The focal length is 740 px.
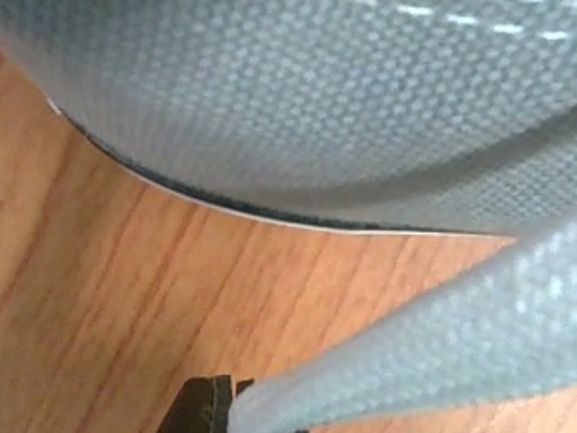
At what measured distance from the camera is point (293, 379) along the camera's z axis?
72mm

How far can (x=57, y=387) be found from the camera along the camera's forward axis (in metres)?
0.11

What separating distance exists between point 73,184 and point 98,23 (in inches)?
2.41

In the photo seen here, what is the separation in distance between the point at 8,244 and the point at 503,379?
0.252 feet

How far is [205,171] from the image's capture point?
6.8cm

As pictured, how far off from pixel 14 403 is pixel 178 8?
8.5 centimetres

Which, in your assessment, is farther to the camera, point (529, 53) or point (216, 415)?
point (216, 415)

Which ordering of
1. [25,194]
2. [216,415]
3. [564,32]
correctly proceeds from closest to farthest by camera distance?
[564,32]
[216,415]
[25,194]

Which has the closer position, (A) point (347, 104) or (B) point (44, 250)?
(A) point (347, 104)

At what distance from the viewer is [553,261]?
0.05m

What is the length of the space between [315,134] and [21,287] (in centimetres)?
6.9

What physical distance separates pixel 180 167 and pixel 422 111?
0.03m

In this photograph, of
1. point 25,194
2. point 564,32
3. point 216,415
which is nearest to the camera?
point 564,32

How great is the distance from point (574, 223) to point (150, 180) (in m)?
0.07

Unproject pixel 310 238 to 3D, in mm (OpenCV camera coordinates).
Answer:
(3, 3, 110)

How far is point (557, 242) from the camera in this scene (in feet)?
0.16

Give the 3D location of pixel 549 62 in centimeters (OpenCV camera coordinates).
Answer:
(1.7, -1.0, 4.9)

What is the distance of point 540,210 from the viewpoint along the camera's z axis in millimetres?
66

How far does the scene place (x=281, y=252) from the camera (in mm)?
110

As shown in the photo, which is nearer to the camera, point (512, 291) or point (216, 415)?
point (512, 291)

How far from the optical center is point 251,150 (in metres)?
0.06

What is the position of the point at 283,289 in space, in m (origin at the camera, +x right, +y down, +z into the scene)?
(-0.001, 0.011, 0.111)

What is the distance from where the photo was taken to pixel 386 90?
0.05 meters
